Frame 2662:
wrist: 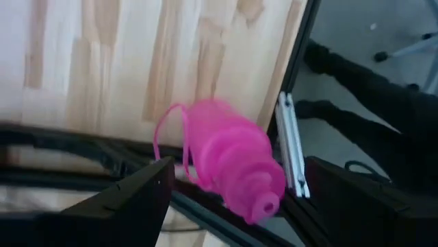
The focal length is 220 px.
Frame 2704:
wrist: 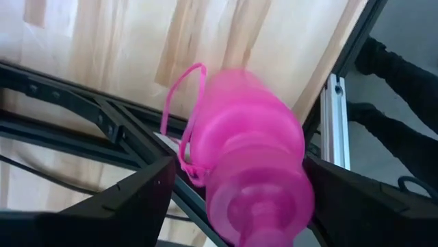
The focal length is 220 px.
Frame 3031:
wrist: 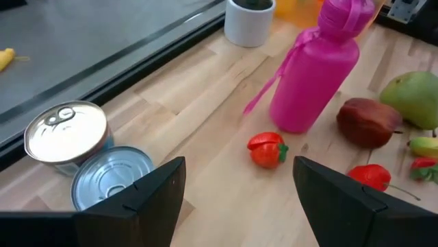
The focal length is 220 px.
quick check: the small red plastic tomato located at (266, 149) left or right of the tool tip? right
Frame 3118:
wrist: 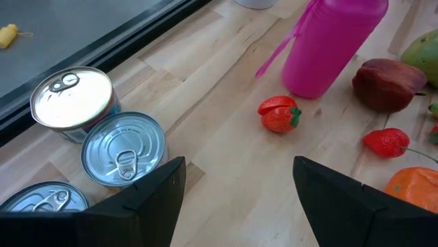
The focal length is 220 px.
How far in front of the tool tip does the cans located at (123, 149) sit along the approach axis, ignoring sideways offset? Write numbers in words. eleven centimetres
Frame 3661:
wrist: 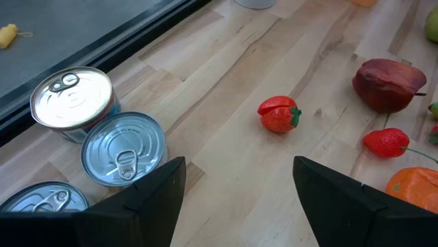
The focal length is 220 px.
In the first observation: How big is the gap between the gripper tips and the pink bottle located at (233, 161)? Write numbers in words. six centimetres
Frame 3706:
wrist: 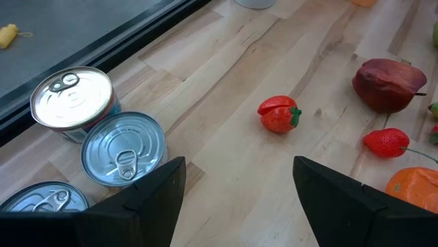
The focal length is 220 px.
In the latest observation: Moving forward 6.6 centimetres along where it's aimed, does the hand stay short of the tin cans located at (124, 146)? yes
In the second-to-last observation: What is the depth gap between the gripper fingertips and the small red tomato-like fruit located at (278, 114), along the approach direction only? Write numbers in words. fifteen centimetres
